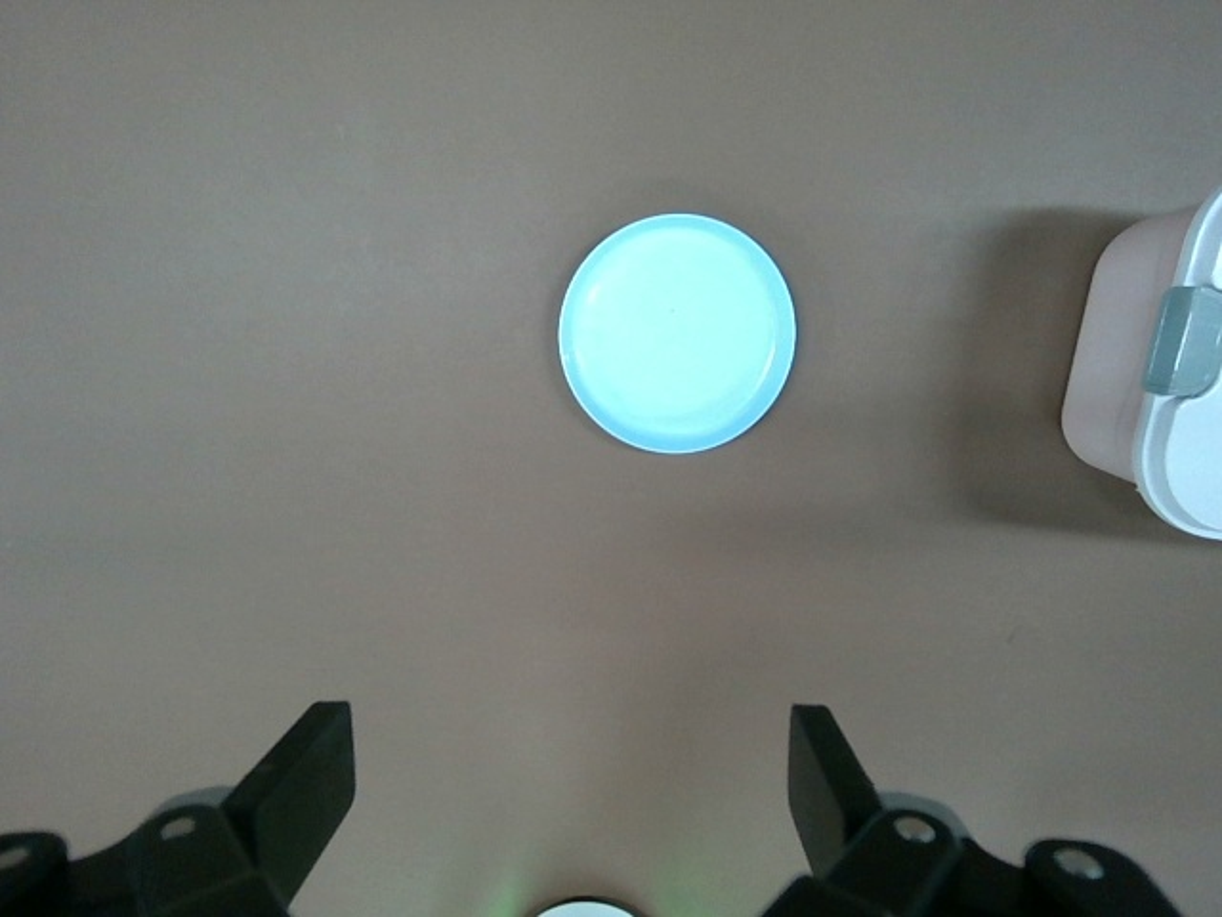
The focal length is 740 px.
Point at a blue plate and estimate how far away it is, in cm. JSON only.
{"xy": [676, 316], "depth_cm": 59.1}
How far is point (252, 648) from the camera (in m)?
0.657
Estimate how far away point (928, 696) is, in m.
0.657
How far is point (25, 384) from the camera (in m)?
0.615
